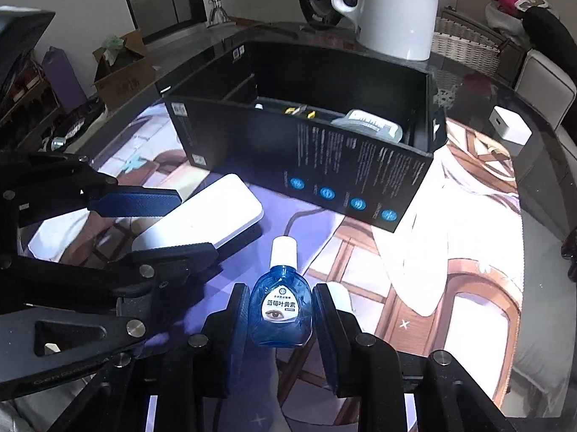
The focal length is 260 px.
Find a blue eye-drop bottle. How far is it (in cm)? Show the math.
Position in the image: (280, 302)
Endpoints: (252, 292), (310, 292)
Apparent size = 310 - 252 = 58 px
Actual size ~ 2.7 cm
Distance from the camera = focal length * actual size / apparent size = 260 * 2.7 / 58 = 12.1 cm
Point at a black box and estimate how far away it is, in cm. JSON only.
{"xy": [360, 176], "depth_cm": 14.1}
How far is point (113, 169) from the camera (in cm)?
22.6
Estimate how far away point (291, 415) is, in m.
0.12
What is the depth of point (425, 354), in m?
0.12
